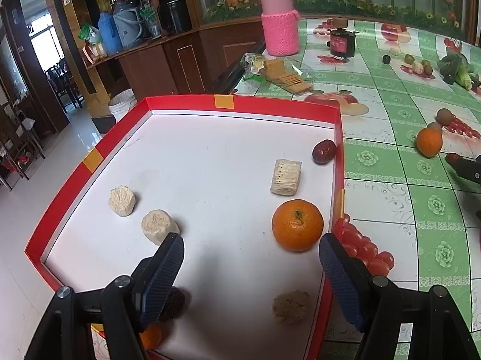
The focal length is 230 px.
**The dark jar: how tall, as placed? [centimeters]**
I'd say 5.5 centimetres.

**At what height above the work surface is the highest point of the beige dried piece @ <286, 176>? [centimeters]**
It reaches 3.4 centimetres.

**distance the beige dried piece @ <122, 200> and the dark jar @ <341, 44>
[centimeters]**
About 48.4 centimetres.

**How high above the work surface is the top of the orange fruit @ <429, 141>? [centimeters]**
Its top is 2.7 centimetres up.

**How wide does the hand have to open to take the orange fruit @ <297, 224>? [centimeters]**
That'd be about 3.3 centimetres.

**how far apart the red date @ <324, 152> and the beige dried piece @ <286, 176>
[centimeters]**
approx 5.3 centimetres

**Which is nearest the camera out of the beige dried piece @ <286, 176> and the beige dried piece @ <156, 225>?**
The nearer one is the beige dried piece @ <156, 225>.

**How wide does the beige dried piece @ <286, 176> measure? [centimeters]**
Roughly 2.0 centimetres.

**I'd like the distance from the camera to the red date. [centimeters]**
I'd say 19.6 centimetres.

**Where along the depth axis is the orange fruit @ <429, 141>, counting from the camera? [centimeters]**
Looks like 18.1 centimetres.

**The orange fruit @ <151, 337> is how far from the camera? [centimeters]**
I'd estimate 10.1 centimetres.

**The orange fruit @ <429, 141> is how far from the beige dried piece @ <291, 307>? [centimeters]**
roughly 20.9 centimetres

